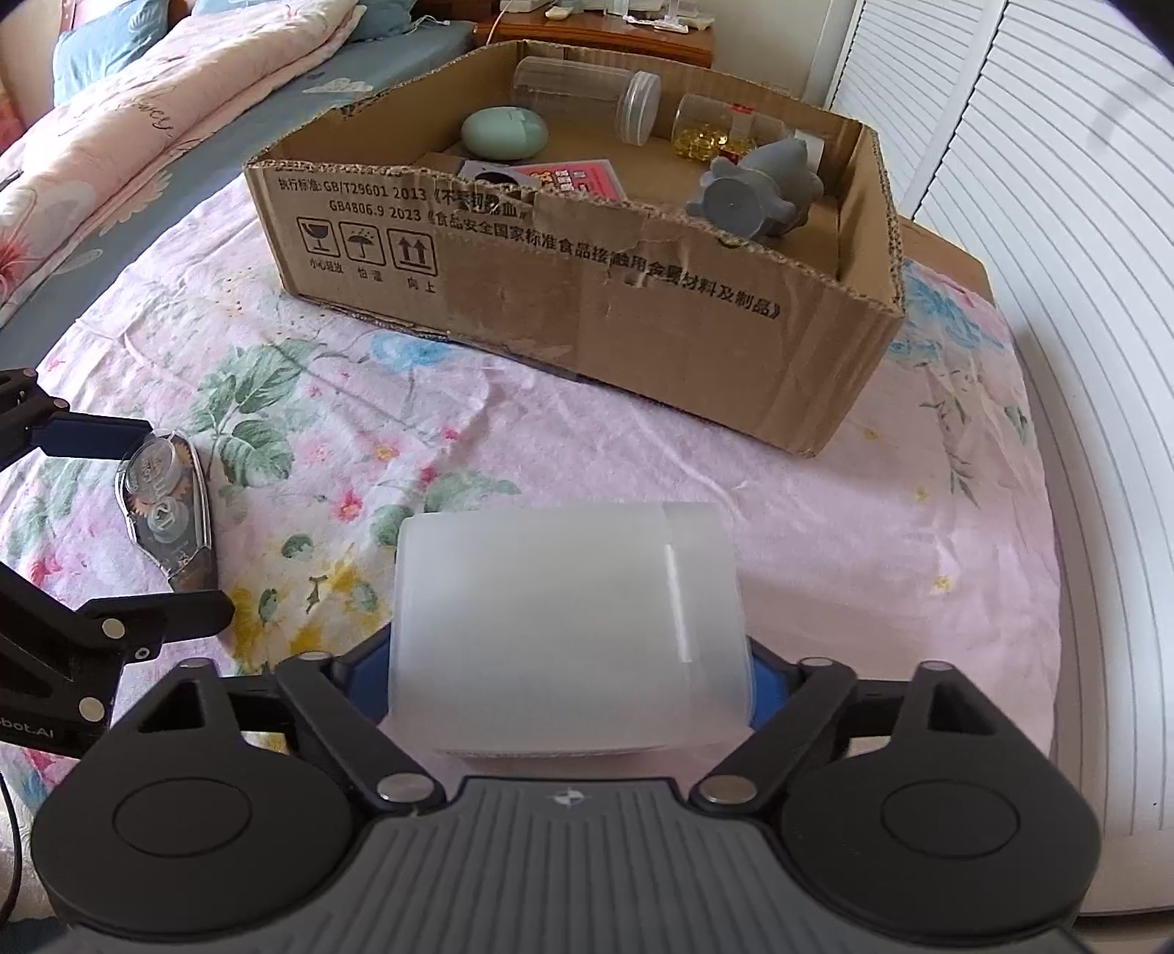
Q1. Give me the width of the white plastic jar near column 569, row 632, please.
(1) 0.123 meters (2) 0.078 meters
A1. (2)

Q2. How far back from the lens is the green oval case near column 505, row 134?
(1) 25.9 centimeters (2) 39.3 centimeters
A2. (1)

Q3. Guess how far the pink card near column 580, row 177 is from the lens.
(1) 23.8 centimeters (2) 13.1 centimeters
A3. (1)

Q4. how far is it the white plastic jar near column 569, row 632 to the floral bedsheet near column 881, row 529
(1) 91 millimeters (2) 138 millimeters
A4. (2)

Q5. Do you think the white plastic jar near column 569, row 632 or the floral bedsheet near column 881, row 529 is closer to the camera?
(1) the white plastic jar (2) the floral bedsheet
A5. (1)

